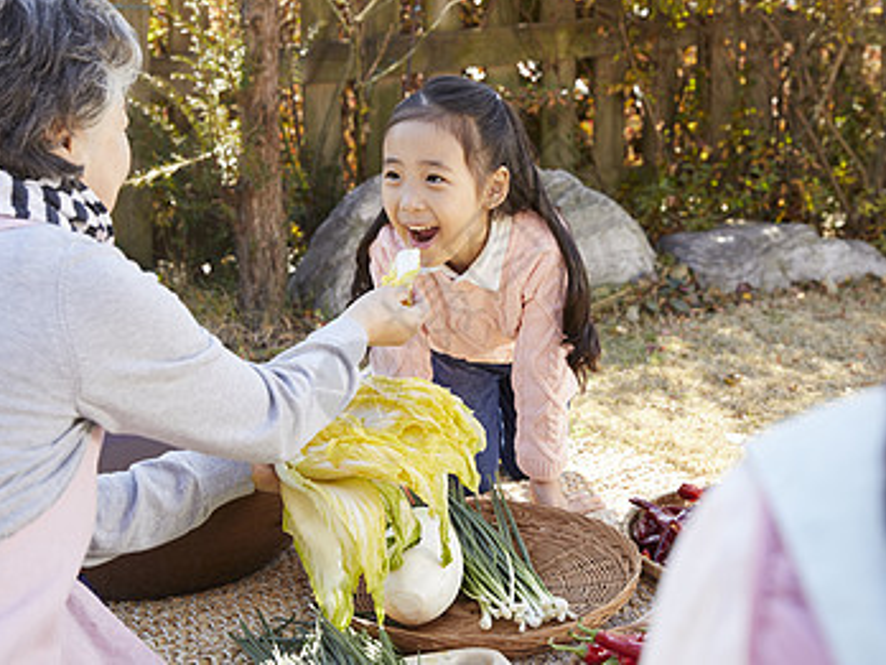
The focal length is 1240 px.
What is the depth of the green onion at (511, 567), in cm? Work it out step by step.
Endpoints: (450, 483), (537, 628)
Actual span ≈ 36.8 cm
Span in pixels = √((537 - 450)² + (628 - 483)²) = 169 px
Depth = focal length · actual span / span in pixels = 1240 · 36.8 / 169 = 270.0 cm
